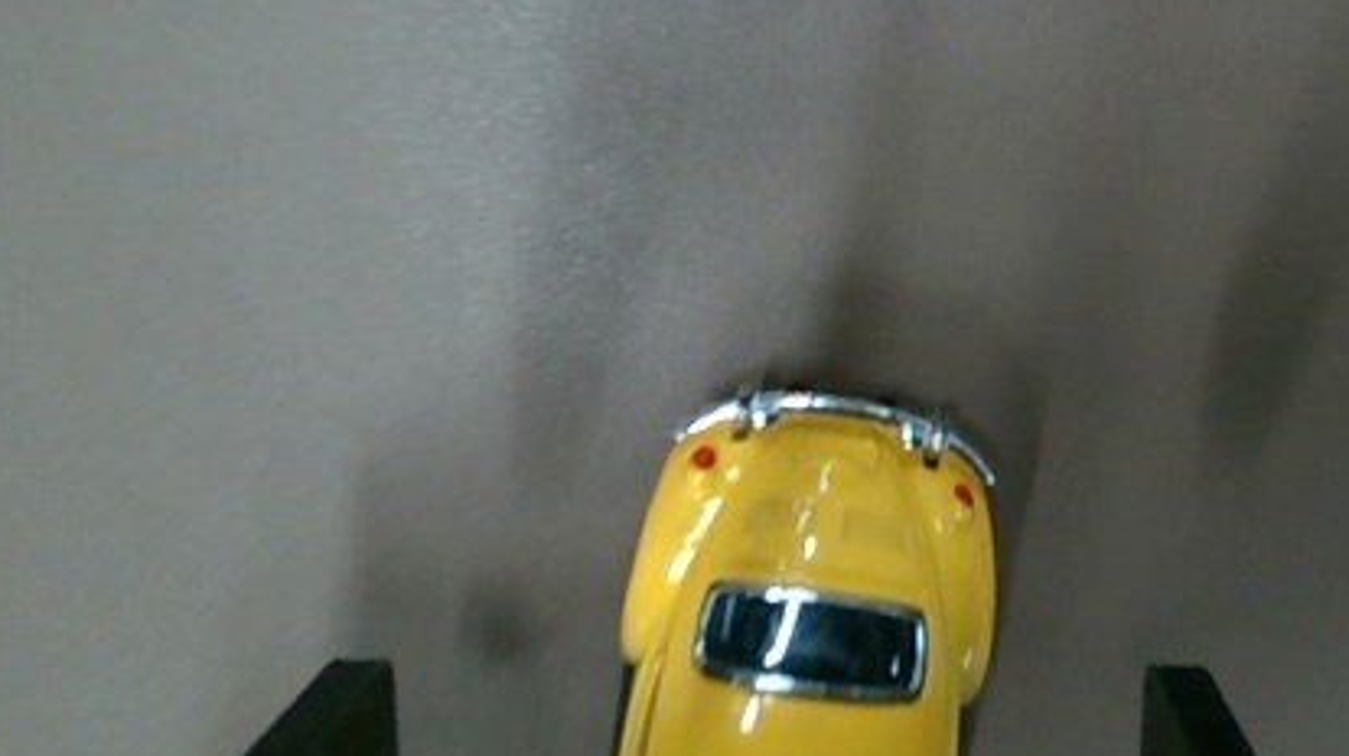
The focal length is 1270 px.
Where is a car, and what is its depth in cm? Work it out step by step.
Location: (812, 588)
Edges: (626, 675), (958, 722)
Size in pixels = √((958 − 626)² + (722 − 675)²) = 335 px
Physical size ≈ 3.9 cm
Distance from the camera = focal length × physical size ÷ size in pixels = 1270 × 3.9 ÷ 335 = 14.8 cm
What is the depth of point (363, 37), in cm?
16.3
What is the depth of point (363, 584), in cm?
17.3
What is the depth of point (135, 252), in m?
0.166
